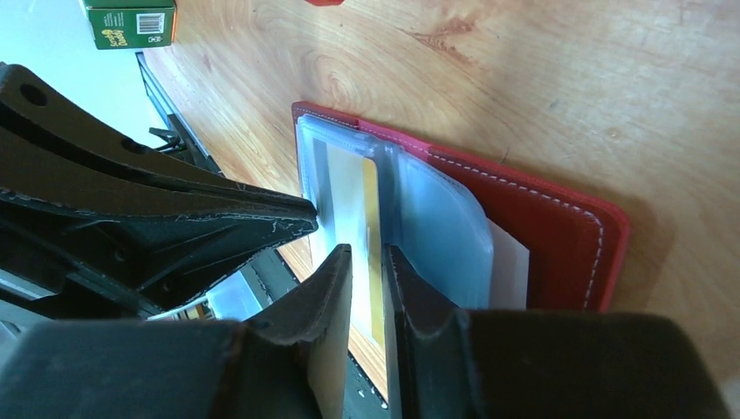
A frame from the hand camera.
[request] Which side edge of the image, left or right, would the small green box at (132, 24) reach if pushed sideways along the longest route out?
A) left
B) right
[reply] B) right
[request] Suppose the picture is shown in a mirror. Does the small green box at (132, 24) then appear on the left?
A) no
B) yes
[reply] A) no
